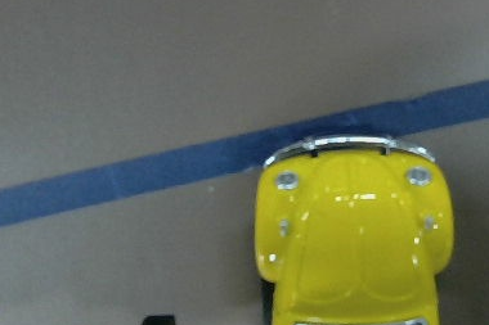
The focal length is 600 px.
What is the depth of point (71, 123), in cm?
16.1
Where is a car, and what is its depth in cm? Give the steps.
Pixel: (354, 211)
Edges: (264, 279), (434, 279)
Apparent size = 434 - 264 = 170 px
Physical size ≈ 4.0 cm
Distance = focal length × physical size / apparent size = 600 × 4.0 / 170 = 14.1 cm
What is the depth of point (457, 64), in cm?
16.1
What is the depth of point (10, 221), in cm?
16.4
